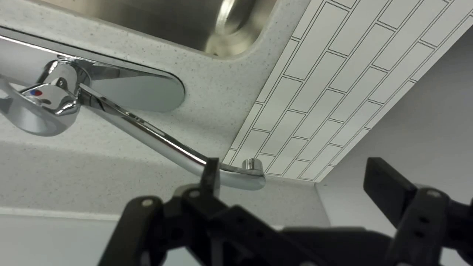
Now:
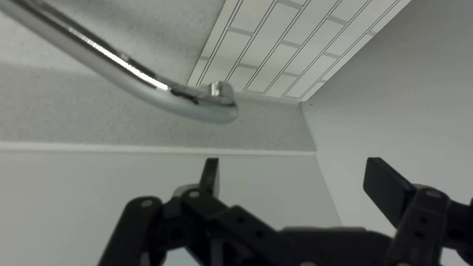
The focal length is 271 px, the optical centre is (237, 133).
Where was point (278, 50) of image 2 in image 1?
[291, 142]
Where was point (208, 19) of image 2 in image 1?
[236, 123]
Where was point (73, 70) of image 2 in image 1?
[136, 159]
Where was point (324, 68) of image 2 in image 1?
[331, 155]
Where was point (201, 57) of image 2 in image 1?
[230, 148]
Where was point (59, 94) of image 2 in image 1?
[126, 177]
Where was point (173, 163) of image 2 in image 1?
hidden
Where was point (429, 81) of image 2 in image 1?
[422, 167]
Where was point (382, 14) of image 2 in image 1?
[372, 116]
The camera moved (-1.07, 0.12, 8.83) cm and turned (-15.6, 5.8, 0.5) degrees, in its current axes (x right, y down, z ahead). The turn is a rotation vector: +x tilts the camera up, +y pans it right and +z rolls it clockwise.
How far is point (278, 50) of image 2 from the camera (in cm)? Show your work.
Same point in image 1: (291, 142)
Lens distortion: small
Corrected for the turn = (291, 142) rotated by (15.6, -5.8, -0.5) degrees = (264, 67)
Disparity in y = 67 - 50 = 17 px
Pixels from centre = 67 - 133 = -66 px
Depth = (focal length × move down - pixels from centre × move ahead) / disparity = (271 × 0.12 - (-66) × 8.83) / 17 = (32.52 - (-582.78)) / 17 = 615.3 / 17 = 36.2 cm
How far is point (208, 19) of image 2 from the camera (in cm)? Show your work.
Same point in image 1: (236, 123)
Lens distortion: small
Corrected for the turn = (236, 123) rotated by (15.6, -5.8, -0.5) degrees = (207, 46)
Disparity in y = 46 - 19 = 27 px
Pixels from centre = 46 - 133 = -87 px
Depth = (focal length × move down - pixels from centre × move ahead) / disparity = (271 × 0.12 - (-87) × 8.83) / 27 = (32.52 - (-768.21)) / 27 = 800.73 / 27 = 29.7 cm
